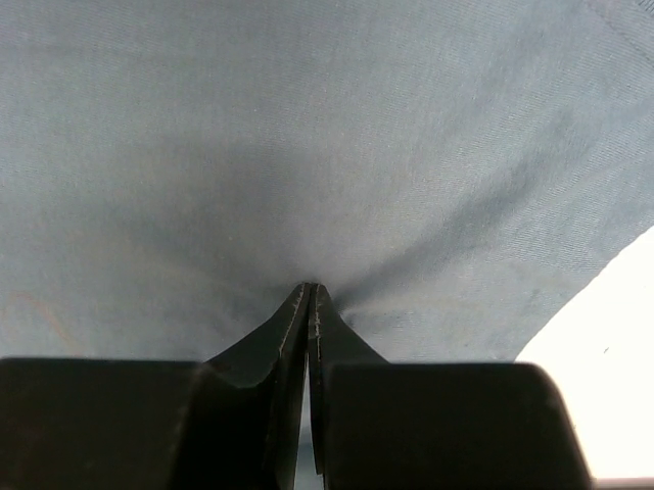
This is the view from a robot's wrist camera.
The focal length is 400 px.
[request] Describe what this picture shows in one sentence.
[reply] A close view from a gripper camera shows the gripper's jaws touching or nearly touching a wrinkled piece of cloth that lies on a pale surface.
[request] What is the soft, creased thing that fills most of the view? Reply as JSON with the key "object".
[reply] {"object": "fabric"}
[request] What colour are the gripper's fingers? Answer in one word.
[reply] Black
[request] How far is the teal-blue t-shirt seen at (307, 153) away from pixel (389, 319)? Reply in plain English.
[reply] ~7.6 centimetres
